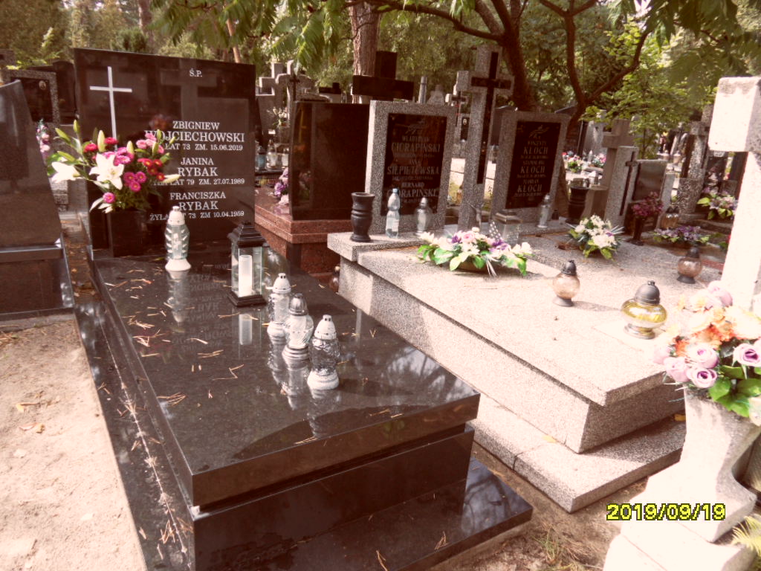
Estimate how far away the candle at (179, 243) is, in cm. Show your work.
Edges: (177, 205), (178, 272)
Physical size: about 31.2 cm
Size in the image = sqrt((178 - 177)^2 + (272 - 205)^2) = 67 px
Focal length: about 530 px
Depth = focal length * physical size / size in the image = 530 * 31.2 / 67 = 246.8 cm
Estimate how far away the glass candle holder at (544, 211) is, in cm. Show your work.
Edges: (548, 193), (543, 229)
Physical size: about 31.6 cm
Size in the image = sqrt((548 - 543)^2 + (229 - 193)^2) = 36 px
Depth = focal length * physical size / size in the image = 530 * 31.6 / 36 = 465.2 cm
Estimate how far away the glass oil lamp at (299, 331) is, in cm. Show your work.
Edges: (301, 294), (294, 362)
Physical size: about 22.3 cm
Size in the image = sqrt((301 - 294)^2 + (362 - 294)^2) = 68 px
Depth = focal length * physical size / size in the image = 530 * 22.3 / 68 = 173.8 cm
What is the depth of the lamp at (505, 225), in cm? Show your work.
Edges: (509, 210), (509, 244)
Physical size: about 24.8 cm
Size in the image = 244 - 210 = 34 px
Depth = focal length * physical size / size in the image = 530 * 24.8 / 34 = 386.6 cm
